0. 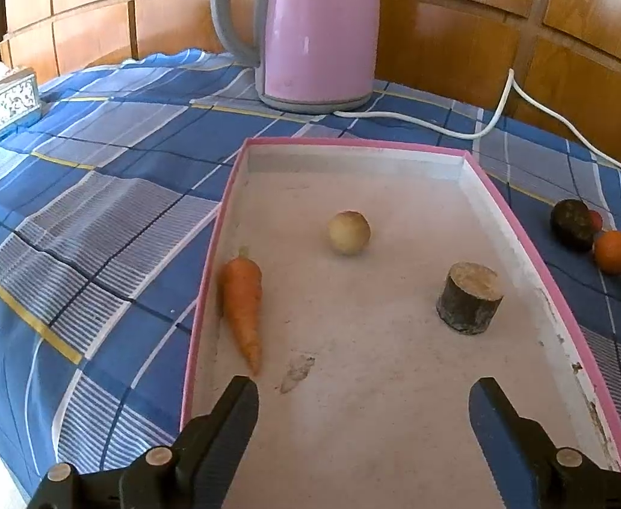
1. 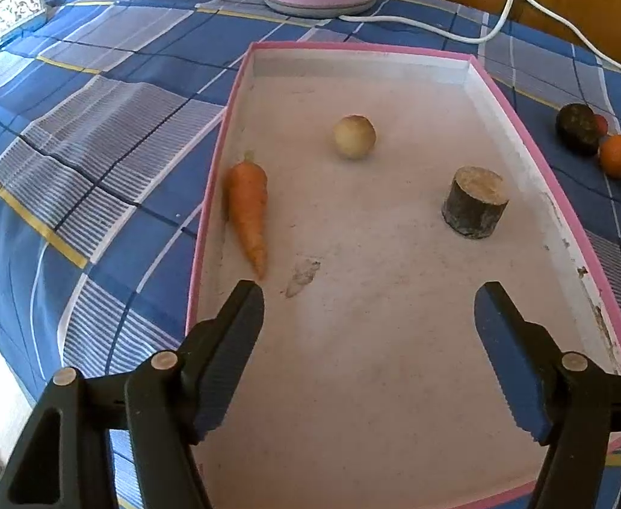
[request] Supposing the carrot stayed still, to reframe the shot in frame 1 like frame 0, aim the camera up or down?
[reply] Up
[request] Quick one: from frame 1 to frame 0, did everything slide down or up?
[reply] Down
